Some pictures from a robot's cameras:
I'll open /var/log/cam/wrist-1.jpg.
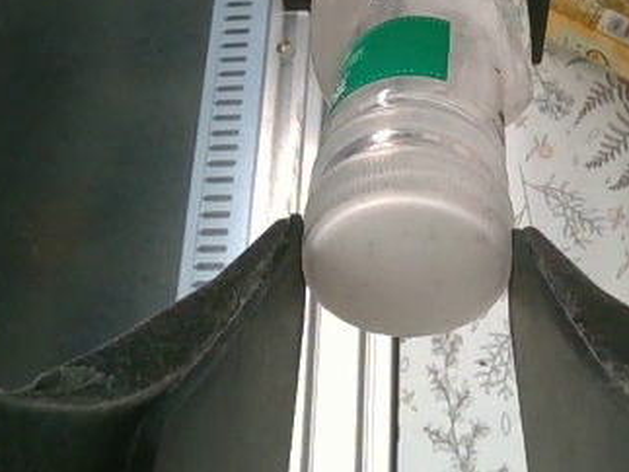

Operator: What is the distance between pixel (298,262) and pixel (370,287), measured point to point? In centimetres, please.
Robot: approx. 1.6cm
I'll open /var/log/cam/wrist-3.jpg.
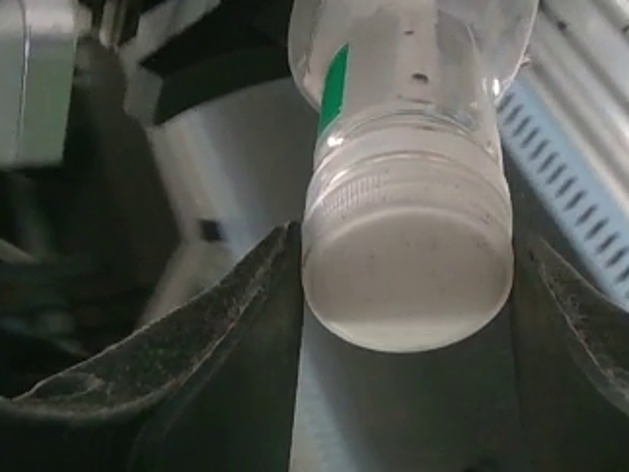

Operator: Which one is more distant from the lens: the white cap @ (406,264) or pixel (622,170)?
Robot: pixel (622,170)
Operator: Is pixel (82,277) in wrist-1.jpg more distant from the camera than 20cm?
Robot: yep
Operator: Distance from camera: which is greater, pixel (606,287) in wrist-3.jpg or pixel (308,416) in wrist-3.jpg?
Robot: pixel (308,416) in wrist-3.jpg
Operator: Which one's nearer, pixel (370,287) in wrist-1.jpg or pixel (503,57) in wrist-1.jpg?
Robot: pixel (370,287) in wrist-1.jpg
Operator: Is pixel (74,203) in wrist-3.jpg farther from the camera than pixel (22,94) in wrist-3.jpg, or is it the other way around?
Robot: pixel (74,203) in wrist-3.jpg
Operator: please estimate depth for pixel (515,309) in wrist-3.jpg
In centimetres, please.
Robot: approx. 14.1cm
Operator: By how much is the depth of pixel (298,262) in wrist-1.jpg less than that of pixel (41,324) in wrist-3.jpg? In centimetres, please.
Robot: 347.5cm
